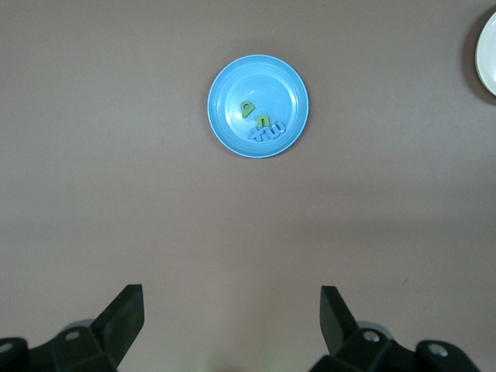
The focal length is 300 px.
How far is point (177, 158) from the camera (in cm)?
63.5
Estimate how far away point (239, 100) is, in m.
0.607
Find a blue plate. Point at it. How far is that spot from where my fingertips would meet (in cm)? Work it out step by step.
Where the fingertips would meet: pixel (231, 302), depth ≈ 16.4 cm
Blue plate: pixel (257, 105), depth ≈ 60.8 cm
Forward = object depth − fingertip depth = 60.8 − 16.4 = 44.4 cm
Right of the fingertips ≈ 2.5 cm
Down from the fingertips ≈ -23.3 cm
Straight-line distance = √(forward² + right² + down²) = √(44.4² + 2.5² + (-23.3)²) = 50.2 cm
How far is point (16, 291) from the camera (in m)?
0.689
